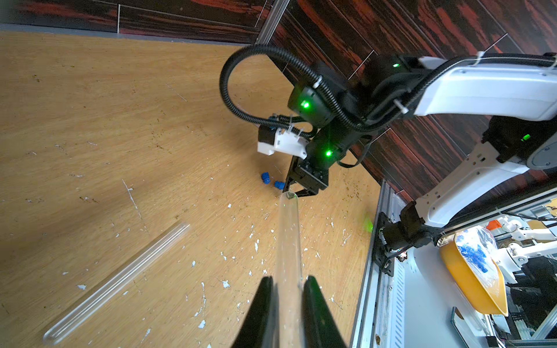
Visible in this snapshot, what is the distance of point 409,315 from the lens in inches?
18.67

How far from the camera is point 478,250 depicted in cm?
73.3

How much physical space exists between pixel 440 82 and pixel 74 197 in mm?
450

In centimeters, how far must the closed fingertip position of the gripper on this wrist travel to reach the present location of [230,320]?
22.4

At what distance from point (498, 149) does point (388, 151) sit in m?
0.416

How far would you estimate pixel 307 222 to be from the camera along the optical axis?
0.439m

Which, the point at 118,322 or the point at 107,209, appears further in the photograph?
the point at 107,209

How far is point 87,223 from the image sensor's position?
0.746 feet

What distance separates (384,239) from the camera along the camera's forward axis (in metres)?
0.544

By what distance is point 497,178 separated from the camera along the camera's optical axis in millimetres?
342

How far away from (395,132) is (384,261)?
1.418 ft

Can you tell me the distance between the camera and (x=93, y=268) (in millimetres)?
212

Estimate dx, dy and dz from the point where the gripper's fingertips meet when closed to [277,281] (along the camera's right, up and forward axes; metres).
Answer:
(-0.005, -0.007, 0.019)

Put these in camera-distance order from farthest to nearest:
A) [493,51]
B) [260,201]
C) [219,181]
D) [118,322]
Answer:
[493,51], [260,201], [219,181], [118,322]

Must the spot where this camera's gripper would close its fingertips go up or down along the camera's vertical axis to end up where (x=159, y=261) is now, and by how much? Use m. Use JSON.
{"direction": "down", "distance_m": 0.051}

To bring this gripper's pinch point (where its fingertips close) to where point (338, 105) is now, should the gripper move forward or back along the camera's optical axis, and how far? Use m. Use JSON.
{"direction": "forward", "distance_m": 0.158}

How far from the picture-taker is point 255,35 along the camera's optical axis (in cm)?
72.6

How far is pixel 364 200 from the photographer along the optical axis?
63.7 cm

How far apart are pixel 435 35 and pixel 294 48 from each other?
0.446m

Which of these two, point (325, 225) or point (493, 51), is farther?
point (493, 51)

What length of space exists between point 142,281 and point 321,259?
30.7 cm

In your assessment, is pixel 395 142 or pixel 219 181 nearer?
pixel 219 181

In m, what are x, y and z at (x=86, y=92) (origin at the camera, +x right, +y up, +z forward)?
(-0.307, 0.122, 0.302)

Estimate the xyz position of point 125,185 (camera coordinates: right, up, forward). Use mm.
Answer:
(-221, -12, 269)

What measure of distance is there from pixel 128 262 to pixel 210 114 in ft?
0.989

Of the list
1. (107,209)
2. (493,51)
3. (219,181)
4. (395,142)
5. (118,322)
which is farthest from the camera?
(395,142)

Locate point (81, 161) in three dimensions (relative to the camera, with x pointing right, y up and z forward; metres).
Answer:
(-0.266, 0.018, 0.254)
